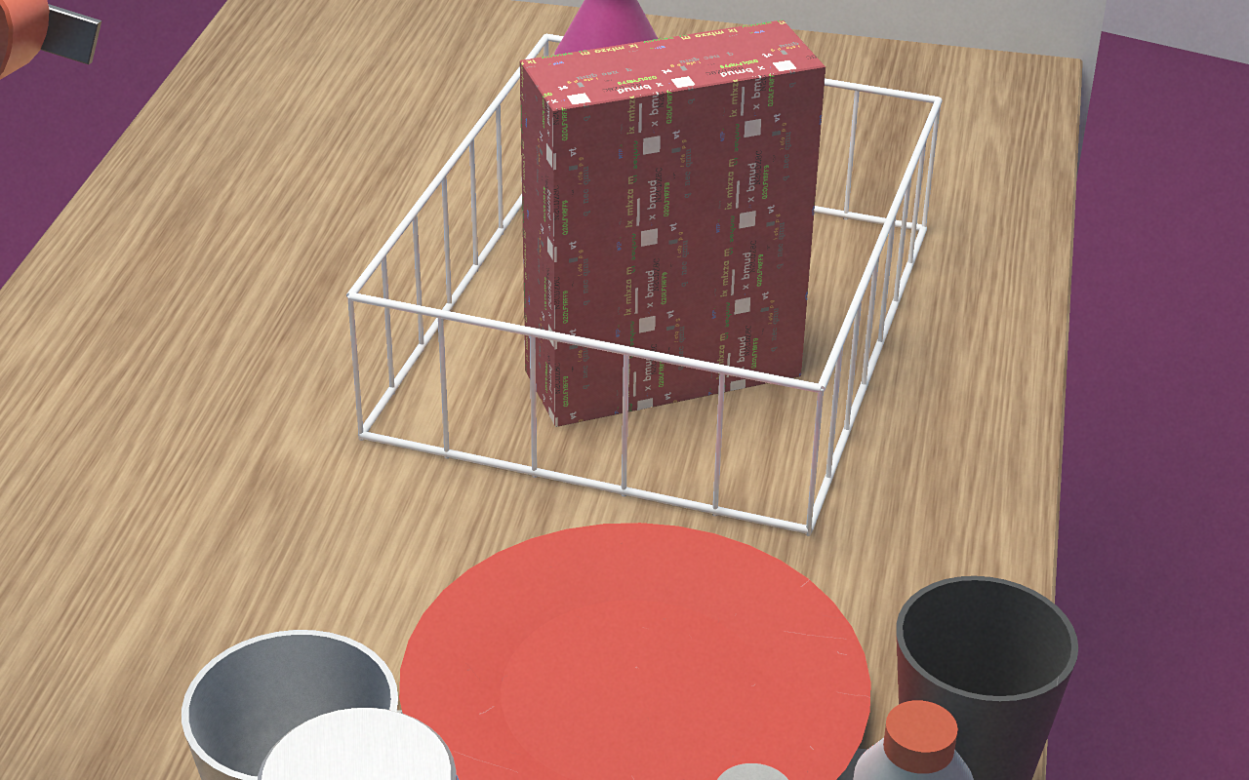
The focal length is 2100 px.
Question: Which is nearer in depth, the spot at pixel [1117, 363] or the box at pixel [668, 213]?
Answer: The box at pixel [668, 213], it seems.

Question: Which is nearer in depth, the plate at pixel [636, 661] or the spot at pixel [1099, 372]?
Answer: The plate at pixel [636, 661], it seems.

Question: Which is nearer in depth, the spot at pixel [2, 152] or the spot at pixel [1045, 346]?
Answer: The spot at pixel [1045, 346], it seems.

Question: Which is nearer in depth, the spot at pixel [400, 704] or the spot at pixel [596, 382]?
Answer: The spot at pixel [400, 704], it seems.

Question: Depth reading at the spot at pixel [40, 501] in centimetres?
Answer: 116 cm, roughly.

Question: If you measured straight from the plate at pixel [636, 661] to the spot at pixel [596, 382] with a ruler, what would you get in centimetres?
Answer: 21 cm

